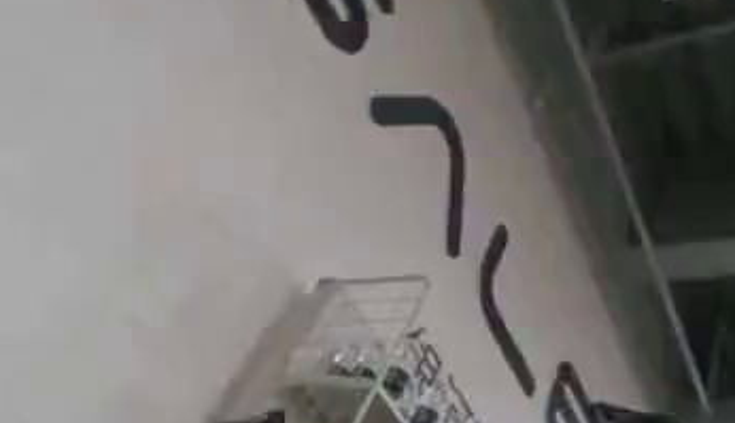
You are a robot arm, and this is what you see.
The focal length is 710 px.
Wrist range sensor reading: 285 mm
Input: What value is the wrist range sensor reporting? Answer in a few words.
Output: 285 mm
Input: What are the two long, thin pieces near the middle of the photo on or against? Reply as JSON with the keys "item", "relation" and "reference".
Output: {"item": "two long, thin pieces", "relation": "on", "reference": "large pale surface"}
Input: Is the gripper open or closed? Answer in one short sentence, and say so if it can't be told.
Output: It can't be told, because the gripper's jaws aren't clearly visible.
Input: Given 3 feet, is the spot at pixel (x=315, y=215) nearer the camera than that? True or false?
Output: false
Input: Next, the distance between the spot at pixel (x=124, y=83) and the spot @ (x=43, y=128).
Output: Close to 0.6 feet.
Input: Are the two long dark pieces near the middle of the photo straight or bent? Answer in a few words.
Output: Both are bent.
